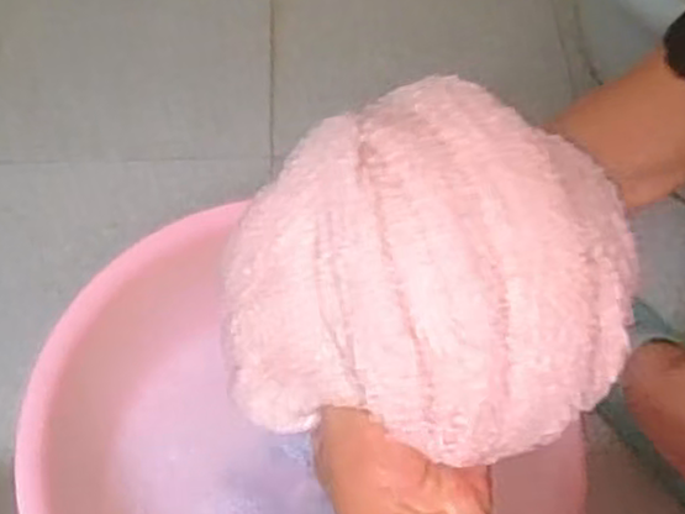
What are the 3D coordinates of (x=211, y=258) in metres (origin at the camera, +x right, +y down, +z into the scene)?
(-0.100, 0.001, 0.658)

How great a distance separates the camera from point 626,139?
411 millimetres

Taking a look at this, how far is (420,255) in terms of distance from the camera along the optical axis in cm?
34.1

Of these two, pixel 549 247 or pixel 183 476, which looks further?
pixel 183 476

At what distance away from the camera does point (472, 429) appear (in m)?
0.357

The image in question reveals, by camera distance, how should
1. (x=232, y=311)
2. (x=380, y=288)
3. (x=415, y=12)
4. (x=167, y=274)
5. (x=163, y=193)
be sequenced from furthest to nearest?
(x=415, y=12), (x=163, y=193), (x=167, y=274), (x=232, y=311), (x=380, y=288)

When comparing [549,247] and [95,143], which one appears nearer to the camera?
[549,247]

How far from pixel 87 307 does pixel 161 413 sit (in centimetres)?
10.8

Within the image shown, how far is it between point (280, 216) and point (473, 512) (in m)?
0.145

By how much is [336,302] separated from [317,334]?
2.0cm

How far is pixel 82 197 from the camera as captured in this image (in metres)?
0.803

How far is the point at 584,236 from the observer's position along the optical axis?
358 millimetres

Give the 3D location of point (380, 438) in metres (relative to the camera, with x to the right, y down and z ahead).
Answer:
(0.015, 0.075, 0.368)

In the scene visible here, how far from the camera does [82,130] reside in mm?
847

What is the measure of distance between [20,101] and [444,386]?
0.665 m

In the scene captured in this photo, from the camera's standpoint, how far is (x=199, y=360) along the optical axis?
0.683 m

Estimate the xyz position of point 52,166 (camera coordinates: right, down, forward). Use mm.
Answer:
(-284, -90, 817)

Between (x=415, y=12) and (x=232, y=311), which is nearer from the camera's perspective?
(x=232, y=311)

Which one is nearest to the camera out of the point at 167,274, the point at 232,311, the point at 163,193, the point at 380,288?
the point at 380,288

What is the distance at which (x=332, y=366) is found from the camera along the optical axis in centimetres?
36.2

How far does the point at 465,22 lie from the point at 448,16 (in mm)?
20

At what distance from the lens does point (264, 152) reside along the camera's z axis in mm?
844

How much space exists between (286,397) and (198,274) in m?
0.288
